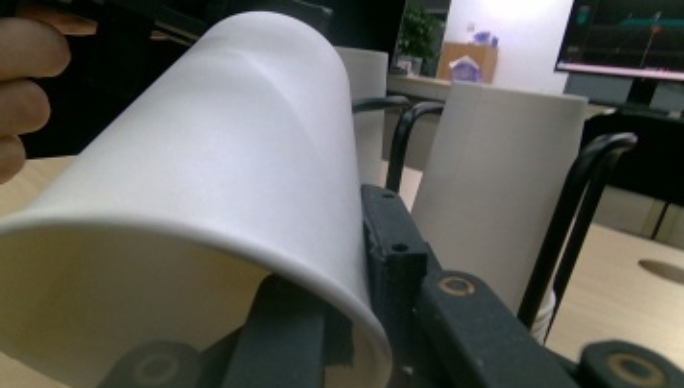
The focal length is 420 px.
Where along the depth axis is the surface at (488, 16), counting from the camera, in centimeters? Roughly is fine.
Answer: It's roughly 318 centimeters from the lens.
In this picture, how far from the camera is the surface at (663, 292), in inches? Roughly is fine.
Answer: About 14 inches.
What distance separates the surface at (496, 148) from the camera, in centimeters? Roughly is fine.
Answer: Looks like 16 centimeters.
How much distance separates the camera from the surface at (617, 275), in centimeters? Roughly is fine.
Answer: It's 37 centimeters away.
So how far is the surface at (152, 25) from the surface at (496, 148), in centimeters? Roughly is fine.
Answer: I'd say 14 centimeters.
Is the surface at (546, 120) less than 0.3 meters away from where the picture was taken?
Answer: yes
